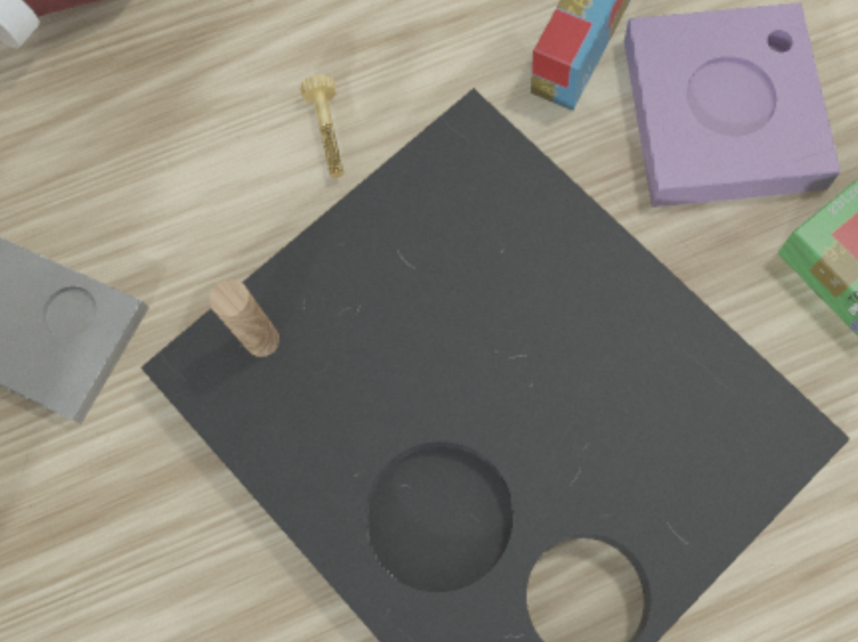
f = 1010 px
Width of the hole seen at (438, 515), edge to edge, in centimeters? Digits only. 5.3
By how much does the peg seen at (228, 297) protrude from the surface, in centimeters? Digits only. 5.0
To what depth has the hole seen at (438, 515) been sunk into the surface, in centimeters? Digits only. 1.1
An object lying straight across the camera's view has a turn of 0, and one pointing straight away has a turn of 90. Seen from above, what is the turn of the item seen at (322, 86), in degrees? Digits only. 77
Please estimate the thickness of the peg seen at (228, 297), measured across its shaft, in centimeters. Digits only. 1.3
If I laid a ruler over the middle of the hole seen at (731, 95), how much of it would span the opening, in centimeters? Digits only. 3.7
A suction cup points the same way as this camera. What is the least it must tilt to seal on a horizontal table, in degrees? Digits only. 18
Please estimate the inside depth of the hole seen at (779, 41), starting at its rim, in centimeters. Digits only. 1.0
